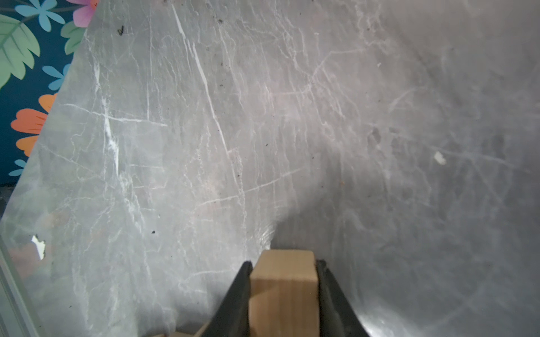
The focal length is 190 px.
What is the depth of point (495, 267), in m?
0.081
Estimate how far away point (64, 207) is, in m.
0.169
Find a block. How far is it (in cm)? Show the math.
Position in the image: (283, 280)
Edge pixels: (250, 293), (318, 293)
Span in pixels = 318 - 250 = 68 px
Real span ≈ 2.7 cm
Distance = focal length * real span / span in pixels = 190 * 2.7 / 68 = 7.5 cm
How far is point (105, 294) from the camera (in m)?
0.148
